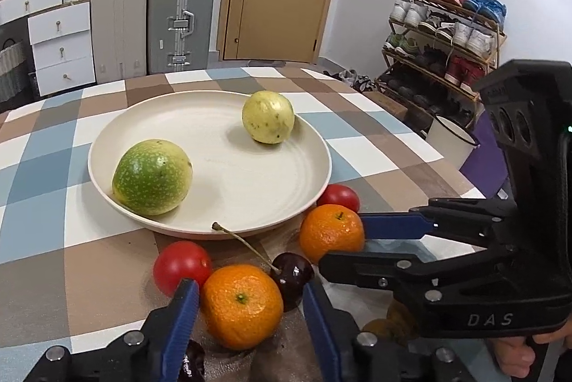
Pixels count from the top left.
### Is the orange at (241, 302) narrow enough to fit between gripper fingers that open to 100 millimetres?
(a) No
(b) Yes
b

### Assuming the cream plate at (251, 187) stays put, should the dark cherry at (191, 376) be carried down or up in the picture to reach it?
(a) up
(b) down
a

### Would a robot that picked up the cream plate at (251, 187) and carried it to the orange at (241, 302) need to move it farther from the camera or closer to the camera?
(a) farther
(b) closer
b

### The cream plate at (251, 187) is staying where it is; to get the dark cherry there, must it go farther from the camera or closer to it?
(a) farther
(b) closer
a

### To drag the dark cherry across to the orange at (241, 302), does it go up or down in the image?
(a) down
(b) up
b

